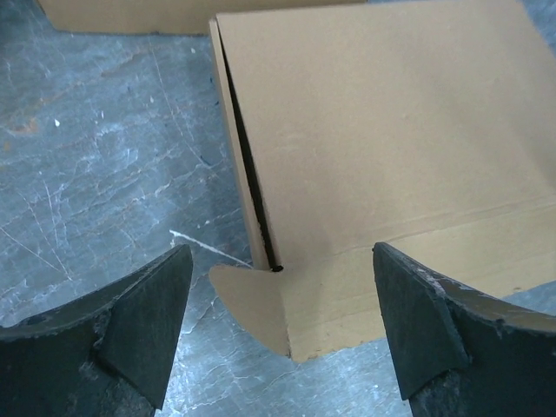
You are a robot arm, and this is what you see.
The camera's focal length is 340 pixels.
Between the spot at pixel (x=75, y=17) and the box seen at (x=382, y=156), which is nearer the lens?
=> The box seen at (x=382, y=156)
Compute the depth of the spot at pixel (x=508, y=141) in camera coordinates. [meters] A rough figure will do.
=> Around 0.23 meters
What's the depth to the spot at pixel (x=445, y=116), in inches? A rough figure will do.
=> Around 9 inches
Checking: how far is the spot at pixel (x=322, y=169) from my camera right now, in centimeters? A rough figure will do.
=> Around 20 centimeters
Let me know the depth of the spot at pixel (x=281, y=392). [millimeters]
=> Around 239 millimeters
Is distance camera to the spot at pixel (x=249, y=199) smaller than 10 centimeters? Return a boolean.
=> False
